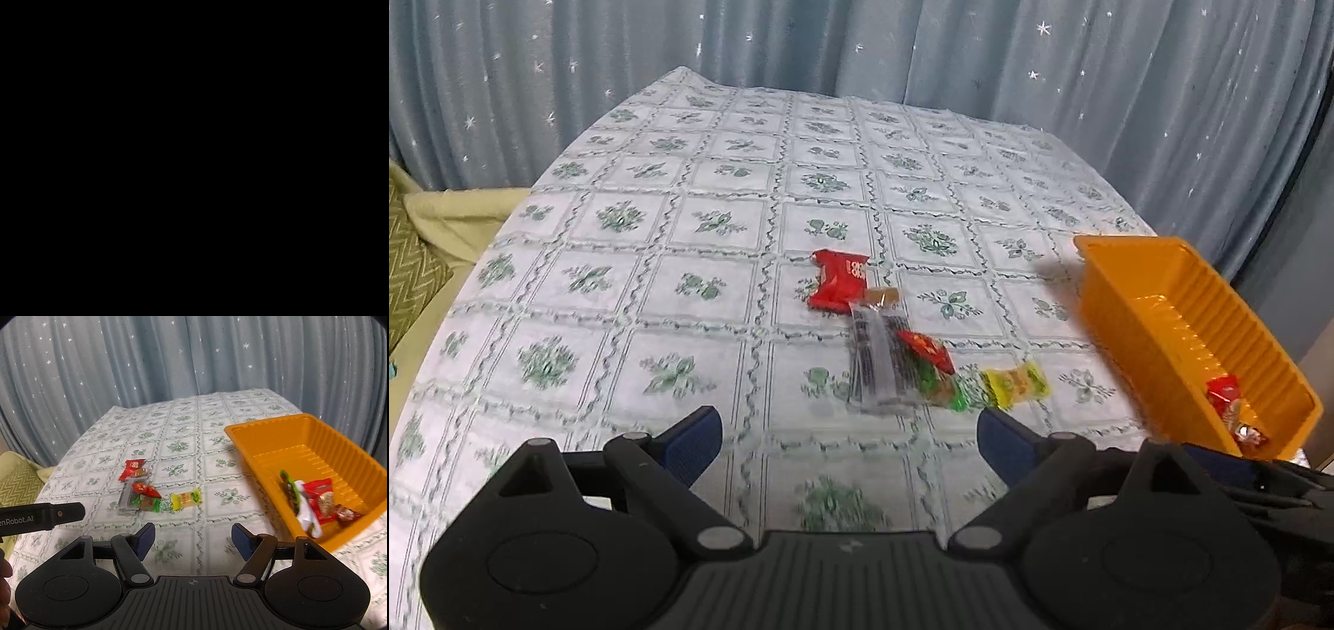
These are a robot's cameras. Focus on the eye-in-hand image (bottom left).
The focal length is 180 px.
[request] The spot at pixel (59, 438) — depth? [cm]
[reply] 94.8
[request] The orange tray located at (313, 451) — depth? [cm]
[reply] 32.2
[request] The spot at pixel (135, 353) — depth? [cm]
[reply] 65.6
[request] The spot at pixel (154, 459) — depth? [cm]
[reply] 40.2
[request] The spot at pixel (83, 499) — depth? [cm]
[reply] 34.3
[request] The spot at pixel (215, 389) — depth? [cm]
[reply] 79.5
